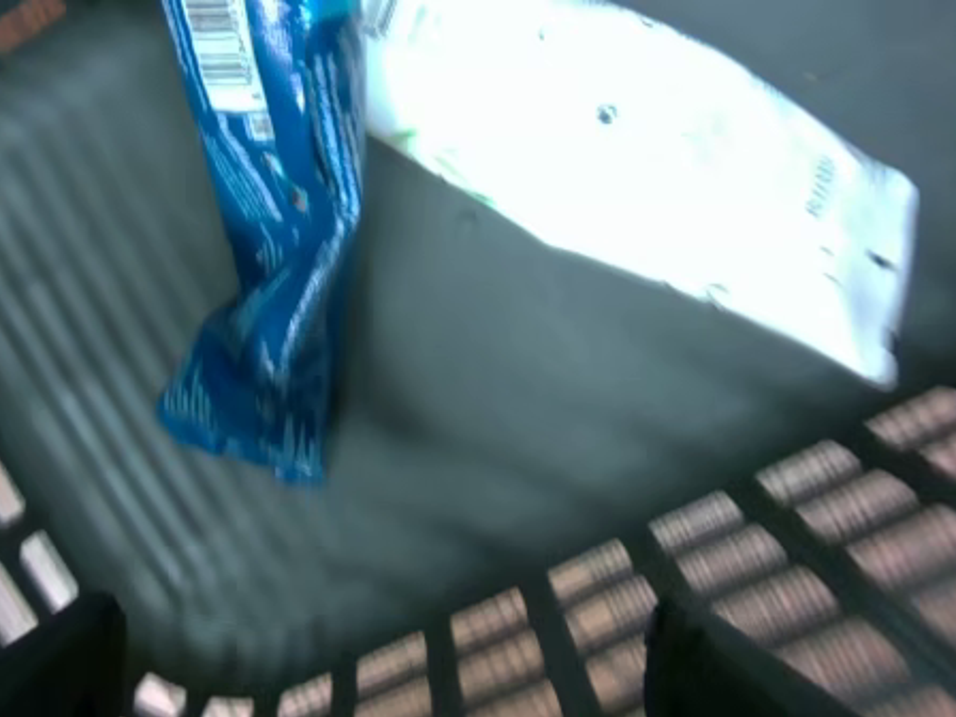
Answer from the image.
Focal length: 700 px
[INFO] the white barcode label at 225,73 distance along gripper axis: 108 millimeters
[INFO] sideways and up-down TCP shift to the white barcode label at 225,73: 35 millimeters left; 67 millimeters up
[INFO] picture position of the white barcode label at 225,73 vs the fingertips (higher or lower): higher
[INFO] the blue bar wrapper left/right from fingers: 23 millimeters left
